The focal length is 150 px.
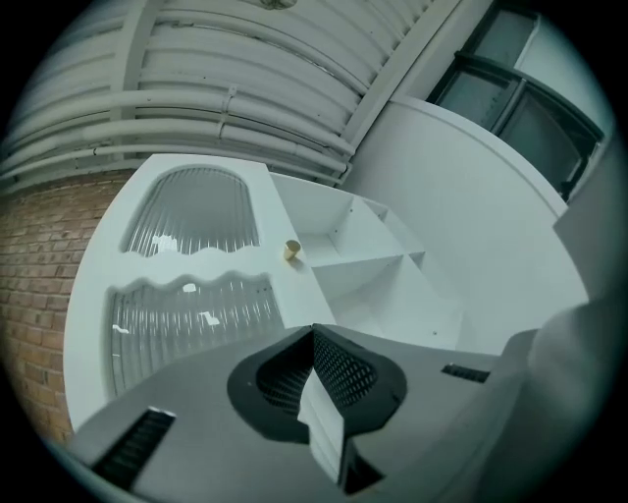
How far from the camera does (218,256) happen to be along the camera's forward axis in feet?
0.505

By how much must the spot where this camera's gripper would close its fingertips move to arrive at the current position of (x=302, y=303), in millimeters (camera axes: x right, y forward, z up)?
(-22, 57, -8)

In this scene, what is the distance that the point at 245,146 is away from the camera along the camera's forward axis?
2.588ft

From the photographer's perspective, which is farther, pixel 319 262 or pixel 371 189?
pixel 371 189

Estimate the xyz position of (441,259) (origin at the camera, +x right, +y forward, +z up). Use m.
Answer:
(0.798, 0.769, -0.059)

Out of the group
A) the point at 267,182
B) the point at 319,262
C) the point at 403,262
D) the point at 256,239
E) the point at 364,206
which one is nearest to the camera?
the point at 256,239

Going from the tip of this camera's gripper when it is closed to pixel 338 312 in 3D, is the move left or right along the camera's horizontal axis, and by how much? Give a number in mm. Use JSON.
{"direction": "right", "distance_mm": 71}

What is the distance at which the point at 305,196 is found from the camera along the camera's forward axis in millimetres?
505

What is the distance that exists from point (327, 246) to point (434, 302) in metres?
0.483

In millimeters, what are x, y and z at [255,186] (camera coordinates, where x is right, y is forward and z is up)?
(-120, 274, 130)

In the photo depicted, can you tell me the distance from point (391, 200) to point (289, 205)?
0.893 metres

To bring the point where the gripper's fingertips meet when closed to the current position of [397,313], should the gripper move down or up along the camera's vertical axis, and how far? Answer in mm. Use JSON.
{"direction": "down", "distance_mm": 173}

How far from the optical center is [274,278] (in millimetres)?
170

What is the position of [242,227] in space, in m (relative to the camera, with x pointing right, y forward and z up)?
(-0.106, 0.204, 0.034)

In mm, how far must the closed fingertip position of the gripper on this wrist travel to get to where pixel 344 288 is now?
365

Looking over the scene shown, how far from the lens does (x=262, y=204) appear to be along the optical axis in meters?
0.246

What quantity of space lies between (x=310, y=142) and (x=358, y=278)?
1.406 m

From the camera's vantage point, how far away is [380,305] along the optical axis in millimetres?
522

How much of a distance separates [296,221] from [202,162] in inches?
15.14

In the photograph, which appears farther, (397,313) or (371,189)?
(371,189)

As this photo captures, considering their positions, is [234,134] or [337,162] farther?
[337,162]

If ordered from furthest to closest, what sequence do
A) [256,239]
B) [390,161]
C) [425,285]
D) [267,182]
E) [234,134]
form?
[390,161] → [234,134] → [425,285] → [267,182] → [256,239]

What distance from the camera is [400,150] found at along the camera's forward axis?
0.930m

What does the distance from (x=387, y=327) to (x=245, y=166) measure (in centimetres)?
68.9

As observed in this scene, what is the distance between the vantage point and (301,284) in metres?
0.182

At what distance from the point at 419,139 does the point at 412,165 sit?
224mm

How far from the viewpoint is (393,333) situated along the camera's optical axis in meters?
0.471
